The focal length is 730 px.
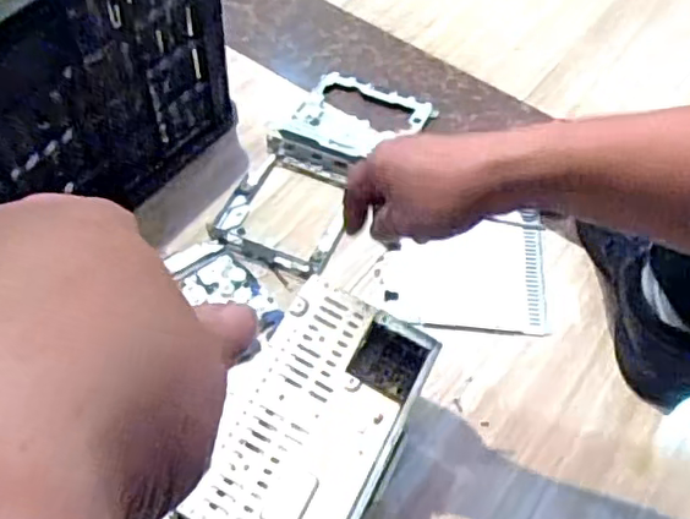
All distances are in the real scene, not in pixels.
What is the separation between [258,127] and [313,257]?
0.20 metres

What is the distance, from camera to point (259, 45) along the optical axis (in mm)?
955

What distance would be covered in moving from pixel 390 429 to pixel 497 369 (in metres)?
0.26

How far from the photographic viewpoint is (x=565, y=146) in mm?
393

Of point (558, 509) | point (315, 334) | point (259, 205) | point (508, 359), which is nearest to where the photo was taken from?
point (315, 334)

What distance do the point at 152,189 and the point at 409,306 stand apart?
1.005 feet

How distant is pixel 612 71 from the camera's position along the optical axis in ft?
3.07

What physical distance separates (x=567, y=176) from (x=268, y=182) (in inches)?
18.78

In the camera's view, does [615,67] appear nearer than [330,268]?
No

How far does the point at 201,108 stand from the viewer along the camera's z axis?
31.95 inches

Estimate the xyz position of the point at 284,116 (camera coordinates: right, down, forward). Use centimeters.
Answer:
(-7.1, -16.6, 85.5)

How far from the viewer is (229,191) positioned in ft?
2.66

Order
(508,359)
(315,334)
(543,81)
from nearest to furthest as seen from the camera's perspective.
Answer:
1. (315,334)
2. (508,359)
3. (543,81)

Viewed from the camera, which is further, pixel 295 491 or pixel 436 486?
pixel 436 486

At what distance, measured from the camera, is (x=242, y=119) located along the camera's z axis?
0.88 meters

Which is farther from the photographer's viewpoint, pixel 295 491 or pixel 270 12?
pixel 270 12

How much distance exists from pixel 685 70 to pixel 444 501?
2.164 feet

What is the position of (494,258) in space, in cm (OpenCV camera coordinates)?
(15.5, -0.1, 75.9)

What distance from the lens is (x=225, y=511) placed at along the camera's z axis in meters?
0.42

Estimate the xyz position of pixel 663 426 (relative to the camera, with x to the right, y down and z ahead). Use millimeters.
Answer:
(292, 153, 671)

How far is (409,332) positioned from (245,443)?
5.19 inches

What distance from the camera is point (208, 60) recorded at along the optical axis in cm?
78.2

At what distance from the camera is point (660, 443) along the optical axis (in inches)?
26.07
